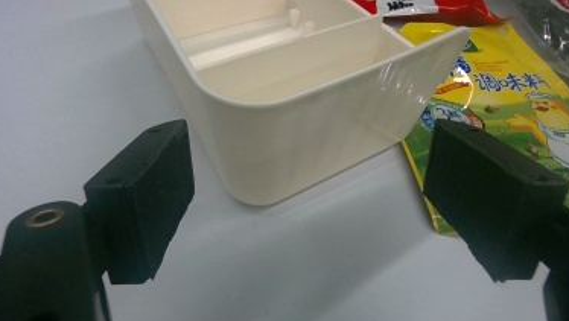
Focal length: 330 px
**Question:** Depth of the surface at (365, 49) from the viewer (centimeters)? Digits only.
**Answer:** 22.3

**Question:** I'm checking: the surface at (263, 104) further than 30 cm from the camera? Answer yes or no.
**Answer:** No

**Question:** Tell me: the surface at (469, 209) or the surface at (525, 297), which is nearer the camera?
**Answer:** surface at (469, 209)

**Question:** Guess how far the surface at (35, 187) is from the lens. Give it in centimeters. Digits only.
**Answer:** 19.4

